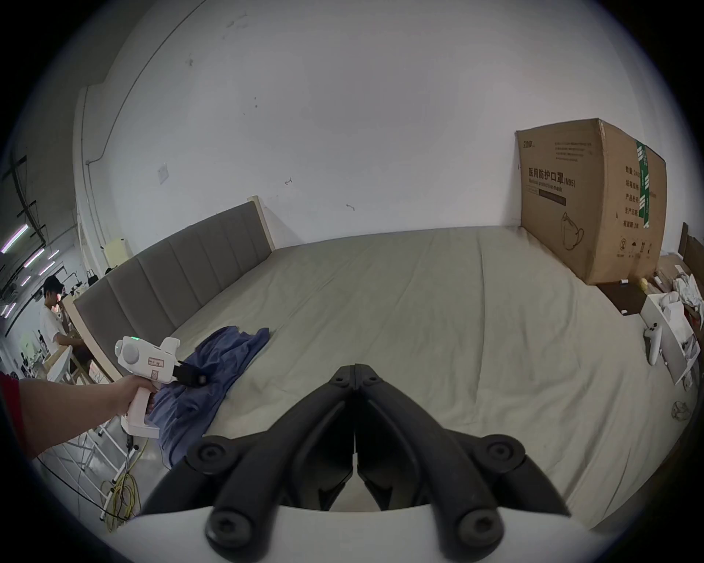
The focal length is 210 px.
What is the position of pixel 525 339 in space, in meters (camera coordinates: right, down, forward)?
(0.352, 0.116, 0.315)

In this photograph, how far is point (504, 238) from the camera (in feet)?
2.400

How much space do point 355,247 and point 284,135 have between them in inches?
30.22

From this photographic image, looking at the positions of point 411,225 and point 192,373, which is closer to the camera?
point 192,373

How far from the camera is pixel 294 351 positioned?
449 mm

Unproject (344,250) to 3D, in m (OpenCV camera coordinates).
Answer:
(-0.036, -0.145, 0.962)

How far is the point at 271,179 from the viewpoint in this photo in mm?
1104

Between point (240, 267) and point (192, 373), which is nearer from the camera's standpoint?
point (192, 373)

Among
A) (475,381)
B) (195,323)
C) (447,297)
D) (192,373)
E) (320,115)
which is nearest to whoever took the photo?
(475,381)

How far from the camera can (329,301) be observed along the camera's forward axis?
604 millimetres

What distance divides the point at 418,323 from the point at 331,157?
0.938m

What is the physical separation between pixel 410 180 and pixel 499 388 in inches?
37.41

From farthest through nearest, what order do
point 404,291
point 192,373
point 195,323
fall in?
point 195,323 → point 404,291 → point 192,373

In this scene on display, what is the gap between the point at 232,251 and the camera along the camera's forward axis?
98.4 centimetres

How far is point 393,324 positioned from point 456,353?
0.524 feet

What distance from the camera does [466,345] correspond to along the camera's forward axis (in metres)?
0.355

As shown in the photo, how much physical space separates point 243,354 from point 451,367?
46.4 centimetres

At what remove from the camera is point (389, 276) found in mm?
659

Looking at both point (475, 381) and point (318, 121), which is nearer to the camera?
point (475, 381)

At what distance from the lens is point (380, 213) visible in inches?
41.48

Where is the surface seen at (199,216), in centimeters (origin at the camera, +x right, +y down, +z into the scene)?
(-129.1, -55.8, 140.0)

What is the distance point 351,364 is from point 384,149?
0.954m

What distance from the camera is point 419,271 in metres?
0.646
